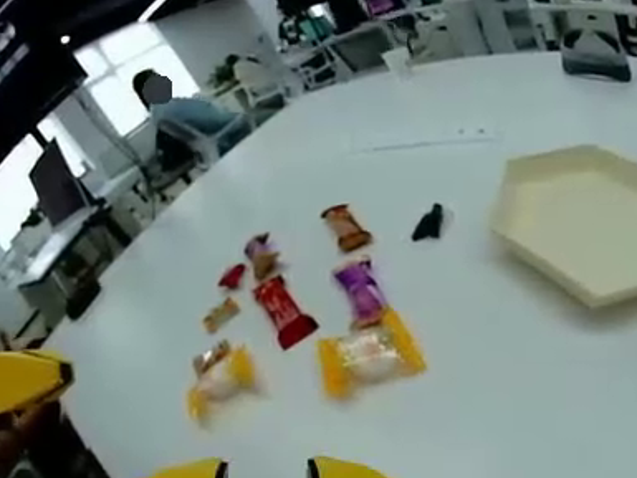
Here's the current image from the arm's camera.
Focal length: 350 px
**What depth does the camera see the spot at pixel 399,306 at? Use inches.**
Around 11.1 in.

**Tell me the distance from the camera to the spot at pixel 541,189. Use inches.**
Around 12.3 in.

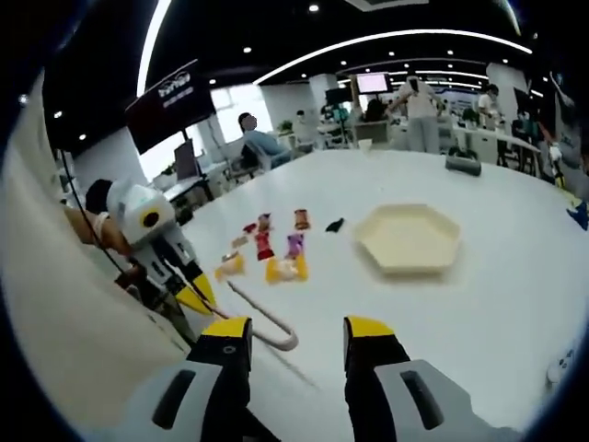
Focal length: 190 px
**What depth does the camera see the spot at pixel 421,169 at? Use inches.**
Around 25.0 in.

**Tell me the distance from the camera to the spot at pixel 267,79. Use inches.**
Around 174.0 in.

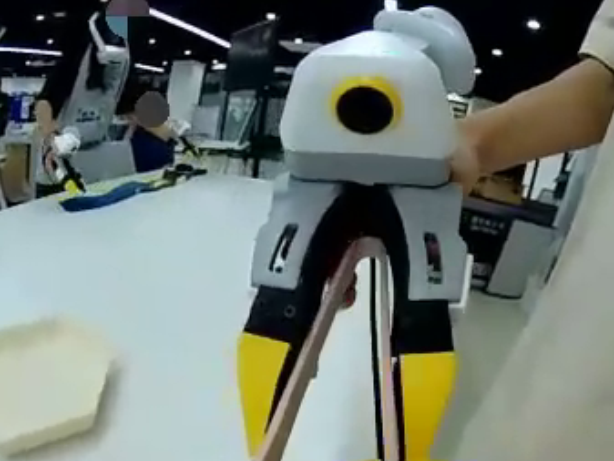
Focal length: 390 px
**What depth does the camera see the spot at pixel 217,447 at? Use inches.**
Around 11.9 in.

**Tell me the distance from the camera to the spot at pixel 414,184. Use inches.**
Around 6.7 in.

